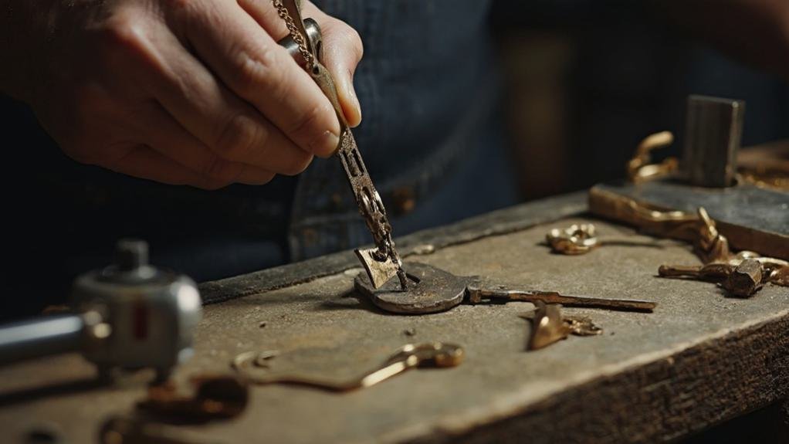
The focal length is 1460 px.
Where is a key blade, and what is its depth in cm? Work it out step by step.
Position in the image: (554, 298)
Edges: (466, 290), (655, 306)
Apparent size = √((655 − 466)² + (306 − 290)²) = 190 px
Real size ≈ 7.3 cm
Distance from the camera = focal length × real size ÷ apparent size = 1460 × 7.3 ÷ 190 = 56.1 cm
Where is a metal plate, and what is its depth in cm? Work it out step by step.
Position in the image: (417, 294)
Edges: (358, 291), (475, 279)
Apparent size = √((475 − 358)² + (291 − 279)²) = 118 px
Real size ≈ 4.5 cm
Distance from the camera = focal length × real size ÷ apparent size = 1460 × 4.5 ÷ 118 = 55.7 cm
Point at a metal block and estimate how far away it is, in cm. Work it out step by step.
Position in the image: (712, 140)
Edges: (708, 186), (716, 98)
Apparent size = √((716 − 708)² + (186 − 98)²) = 88 px
Real size ≈ 4.3 cm
Distance from the camera = focal length × real size ÷ apparent size = 1460 × 4.3 ÷ 88 = 71.3 cm
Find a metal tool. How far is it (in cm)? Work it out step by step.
Position in the image: (472, 293)
Edges: (357, 289), (655, 303)
Apparent size = √((655 − 357)² + (303 − 289)²) = 298 px
Real size ≈ 11.5 cm
Distance from the camera = focal length × real size ÷ apparent size = 1460 × 11.5 ÷ 298 = 56.3 cm
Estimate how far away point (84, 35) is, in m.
0.527
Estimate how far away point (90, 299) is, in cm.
47.3
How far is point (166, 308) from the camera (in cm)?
46.8
